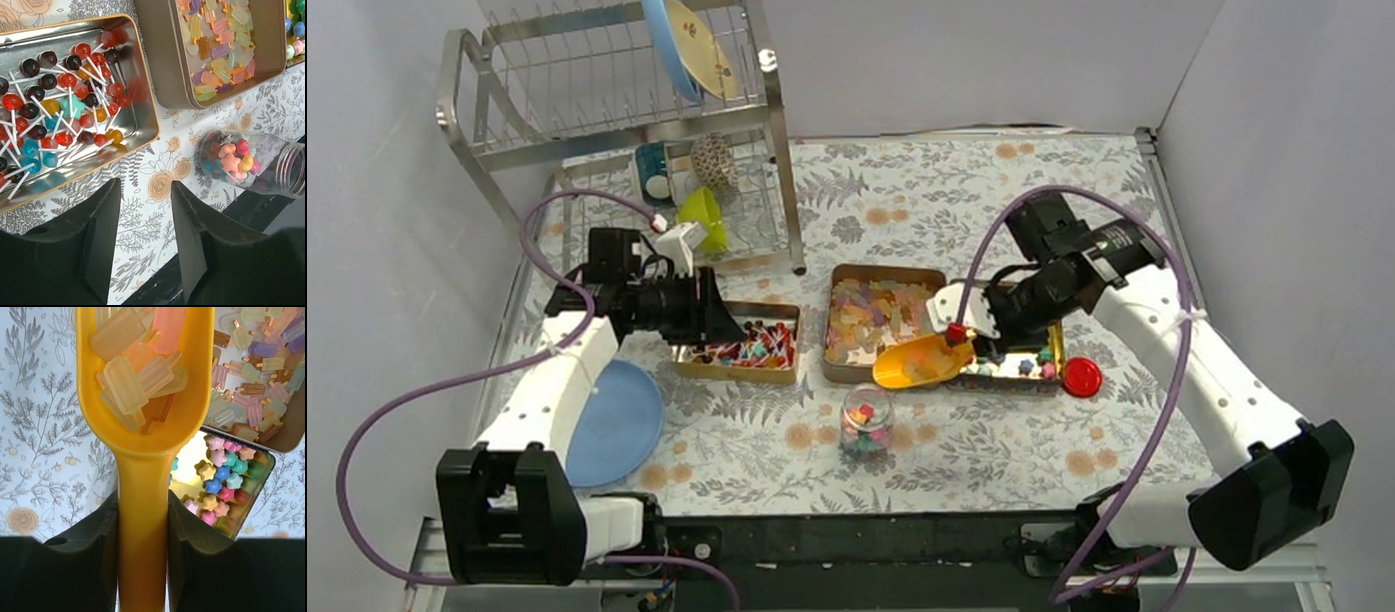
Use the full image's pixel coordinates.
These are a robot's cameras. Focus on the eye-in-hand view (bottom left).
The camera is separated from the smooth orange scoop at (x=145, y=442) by 0.105 meters.
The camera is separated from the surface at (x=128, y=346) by 0.106 meters.
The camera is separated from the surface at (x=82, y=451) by 0.308 meters.
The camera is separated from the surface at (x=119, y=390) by 0.108 meters.
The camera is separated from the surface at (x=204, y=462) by 0.342 meters.
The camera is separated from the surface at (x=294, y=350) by 0.305 meters.
